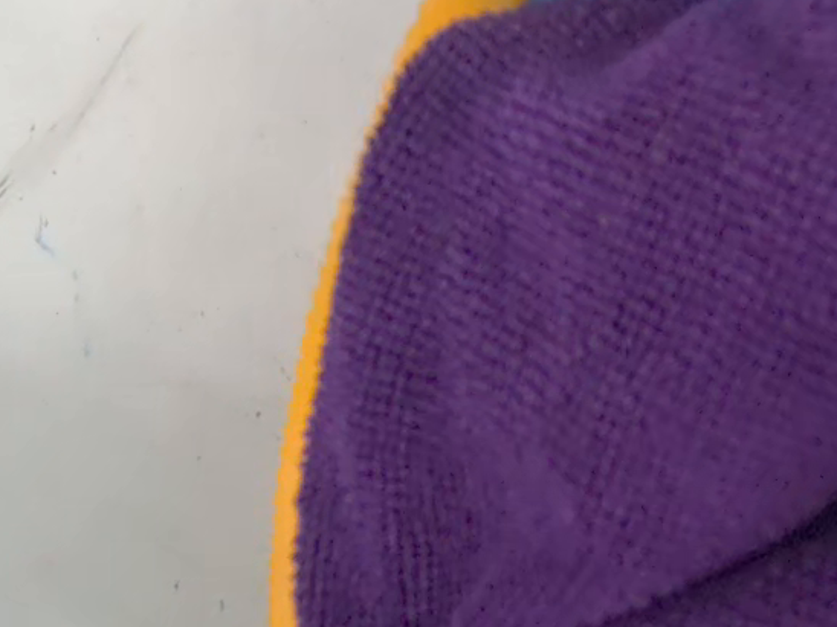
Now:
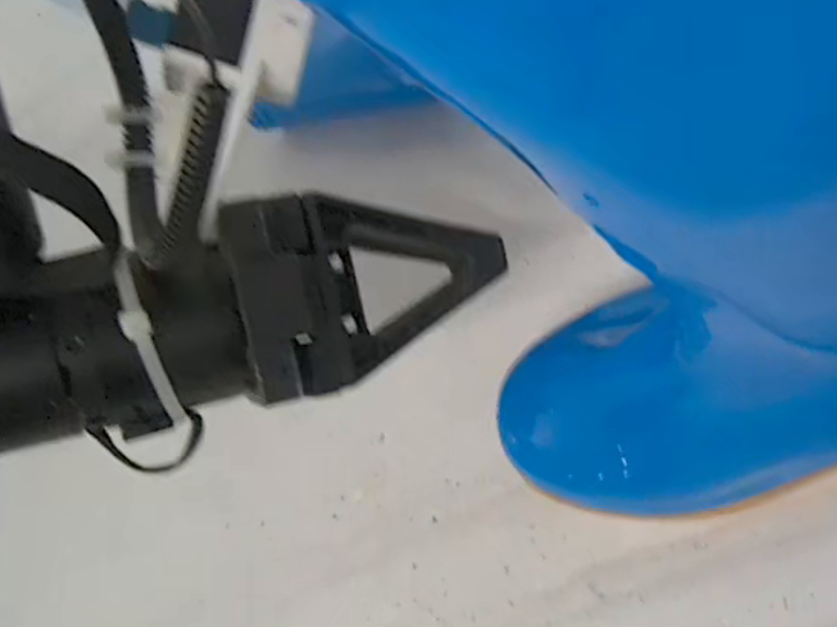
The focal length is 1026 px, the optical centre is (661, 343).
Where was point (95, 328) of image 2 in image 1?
moved
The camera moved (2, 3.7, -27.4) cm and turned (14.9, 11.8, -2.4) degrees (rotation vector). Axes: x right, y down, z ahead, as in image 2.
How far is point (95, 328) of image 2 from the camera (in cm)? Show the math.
Match in image 1: it moved, so can't triangulate
Estimated depth ≈ 32.7 cm
